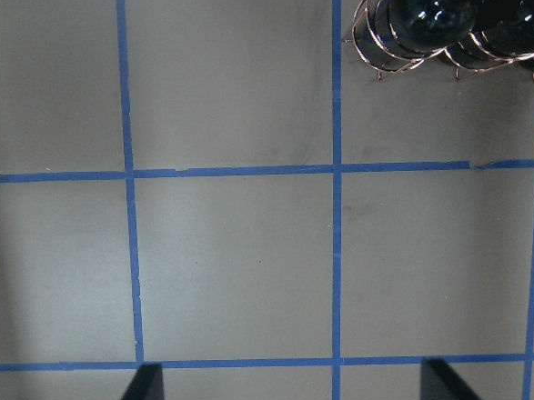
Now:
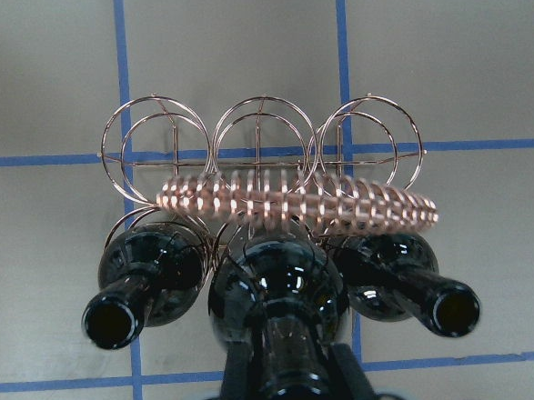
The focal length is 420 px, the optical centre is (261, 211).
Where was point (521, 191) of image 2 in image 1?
out of view
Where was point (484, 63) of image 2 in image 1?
out of view
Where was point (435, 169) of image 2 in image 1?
out of view
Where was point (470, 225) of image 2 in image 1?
out of view
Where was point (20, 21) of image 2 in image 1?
out of view
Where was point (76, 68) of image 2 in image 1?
out of view
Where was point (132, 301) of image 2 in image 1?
out of view
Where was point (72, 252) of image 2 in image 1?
[282, 46]
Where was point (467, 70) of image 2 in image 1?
out of view
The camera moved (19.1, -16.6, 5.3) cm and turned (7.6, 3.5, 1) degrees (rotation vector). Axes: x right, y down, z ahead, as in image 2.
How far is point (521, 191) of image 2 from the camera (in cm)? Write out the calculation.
Same point in image 1: out of view, so can't triangulate
Depth ≈ 46.5 cm
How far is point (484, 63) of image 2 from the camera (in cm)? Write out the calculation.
Same point in image 1: out of view, so can't triangulate
Depth ≈ 46.1 cm
